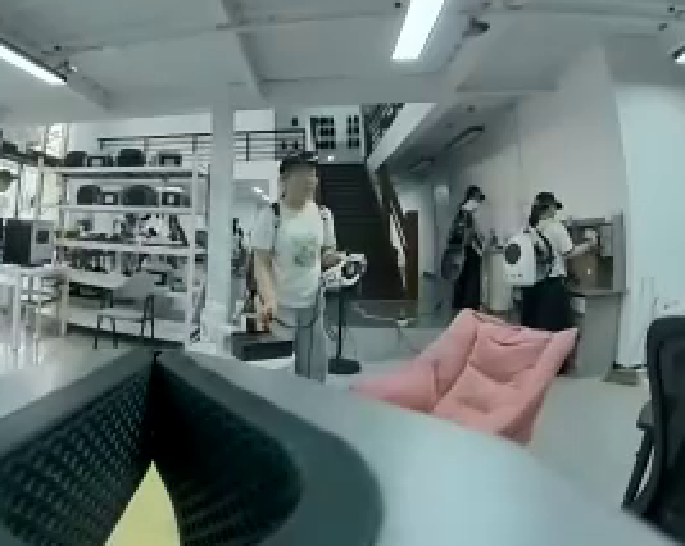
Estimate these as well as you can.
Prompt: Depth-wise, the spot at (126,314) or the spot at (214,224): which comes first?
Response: the spot at (126,314)

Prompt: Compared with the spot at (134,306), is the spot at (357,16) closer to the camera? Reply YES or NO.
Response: YES

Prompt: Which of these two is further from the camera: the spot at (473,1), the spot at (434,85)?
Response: the spot at (434,85)

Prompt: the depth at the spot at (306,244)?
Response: approx. 7.0 feet

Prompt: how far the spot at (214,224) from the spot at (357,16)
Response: approx. 8.2 feet

